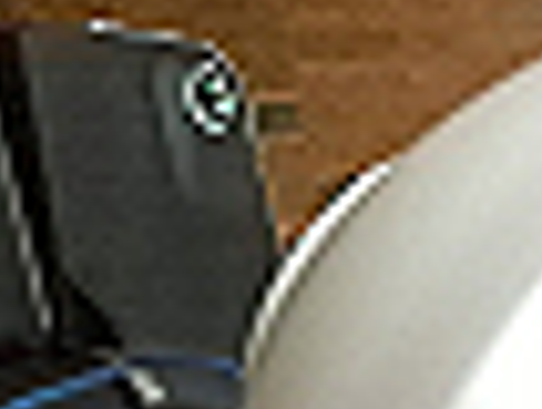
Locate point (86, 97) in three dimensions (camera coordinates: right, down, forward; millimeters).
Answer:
(-136, -80, 680)

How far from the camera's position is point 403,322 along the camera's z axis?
0.136m

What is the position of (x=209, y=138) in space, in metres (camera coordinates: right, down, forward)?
(-0.051, -0.054, 0.760)

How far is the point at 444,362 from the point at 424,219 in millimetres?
27

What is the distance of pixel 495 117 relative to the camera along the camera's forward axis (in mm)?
156

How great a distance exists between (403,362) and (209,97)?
2.105 feet

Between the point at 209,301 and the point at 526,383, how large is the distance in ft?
1.982

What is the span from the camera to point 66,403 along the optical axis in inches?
18.84

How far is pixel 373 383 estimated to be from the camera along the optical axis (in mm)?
134

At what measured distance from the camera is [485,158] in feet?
0.483

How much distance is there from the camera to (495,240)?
0.438ft

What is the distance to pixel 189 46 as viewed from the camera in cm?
76.7

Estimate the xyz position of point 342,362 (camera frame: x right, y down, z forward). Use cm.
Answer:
(1.0, 2.3, 14.2)

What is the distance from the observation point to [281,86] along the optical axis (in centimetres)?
128.9

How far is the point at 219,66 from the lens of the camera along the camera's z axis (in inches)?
30.38
